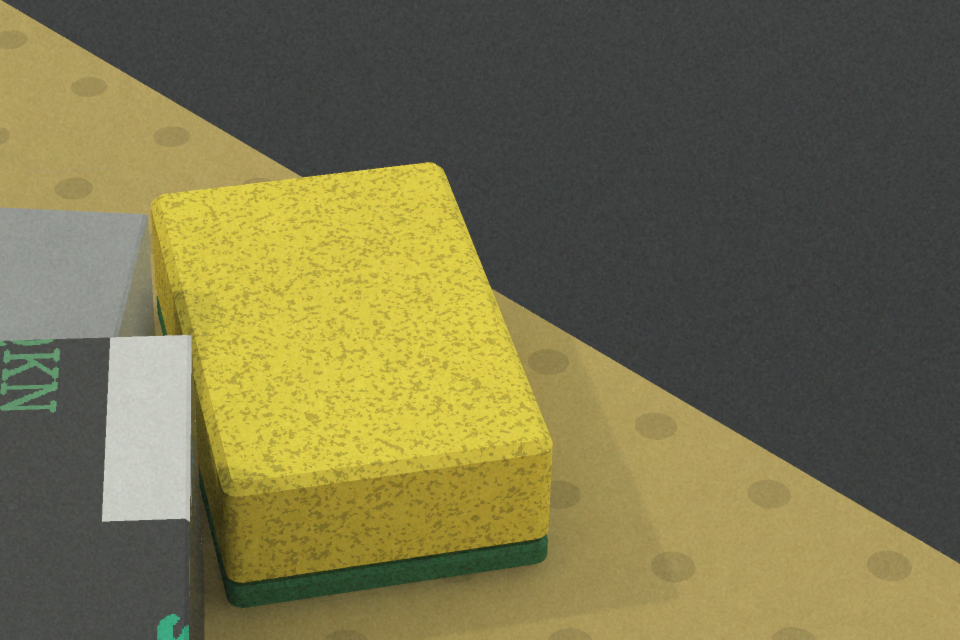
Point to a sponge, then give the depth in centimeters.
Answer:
(350,385), 56.3 centimeters

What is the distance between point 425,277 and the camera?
592 millimetres

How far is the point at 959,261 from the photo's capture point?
2.221 meters

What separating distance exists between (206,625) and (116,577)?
0.278ft

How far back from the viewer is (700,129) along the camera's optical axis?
7.750ft

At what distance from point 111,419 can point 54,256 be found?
0.071 metres

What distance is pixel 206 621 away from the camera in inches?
21.85

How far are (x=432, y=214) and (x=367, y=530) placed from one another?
8.9cm

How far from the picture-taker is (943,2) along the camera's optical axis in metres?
2.535

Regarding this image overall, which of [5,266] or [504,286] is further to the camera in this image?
[504,286]

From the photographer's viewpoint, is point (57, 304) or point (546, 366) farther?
point (546, 366)

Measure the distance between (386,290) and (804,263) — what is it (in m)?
1.650

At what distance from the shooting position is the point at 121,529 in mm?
481

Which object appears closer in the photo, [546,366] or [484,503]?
[484,503]

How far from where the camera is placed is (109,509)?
0.485 m

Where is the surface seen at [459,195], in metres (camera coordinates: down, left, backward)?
(-0.103, 0.017, -2.278)

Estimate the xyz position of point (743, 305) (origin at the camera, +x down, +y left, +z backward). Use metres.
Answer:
(-0.011, -0.207, -2.169)

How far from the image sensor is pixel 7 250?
566 mm
